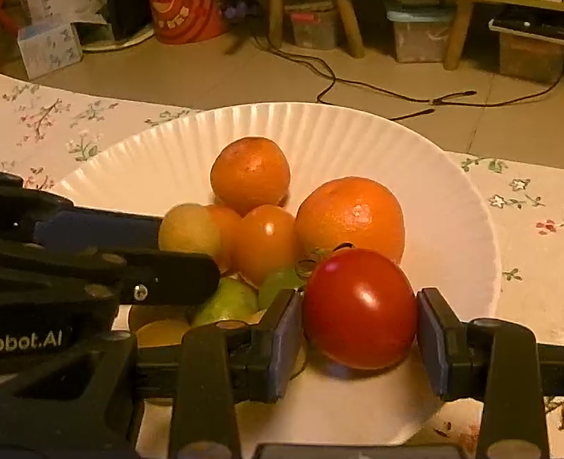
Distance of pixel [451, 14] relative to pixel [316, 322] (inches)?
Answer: Roughly 40.6in
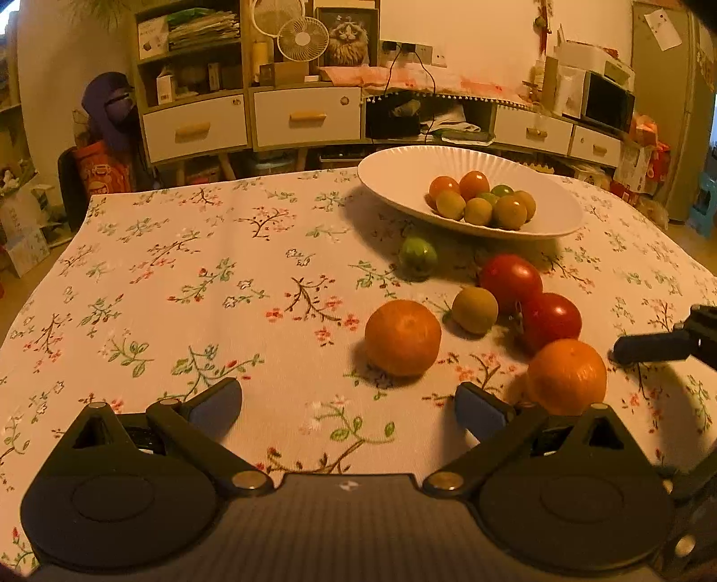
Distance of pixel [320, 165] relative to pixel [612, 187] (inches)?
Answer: Roughly 62.9in
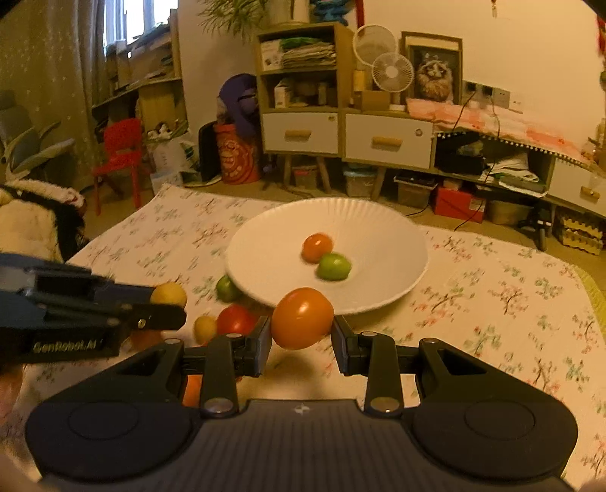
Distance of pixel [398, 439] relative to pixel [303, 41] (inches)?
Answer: Roughly 50.0in
